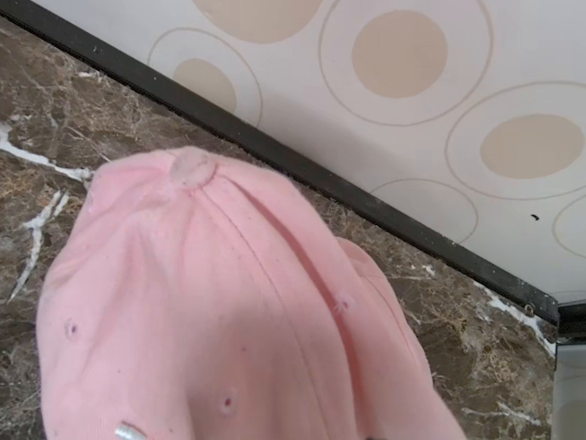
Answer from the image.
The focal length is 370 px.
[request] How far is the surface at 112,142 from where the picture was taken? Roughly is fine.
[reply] I'd estimate 256 millimeters.
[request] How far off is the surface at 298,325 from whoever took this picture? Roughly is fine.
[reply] Estimated at 106 millimeters.
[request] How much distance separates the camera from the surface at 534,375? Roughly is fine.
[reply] It's roughly 341 millimeters from the lens.
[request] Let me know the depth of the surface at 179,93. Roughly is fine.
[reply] Maybe 312 millimeters.
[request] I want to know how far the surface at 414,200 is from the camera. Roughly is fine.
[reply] Estimated at 352 millimeters.
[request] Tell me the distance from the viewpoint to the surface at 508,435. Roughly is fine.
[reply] About 310 millimeters.
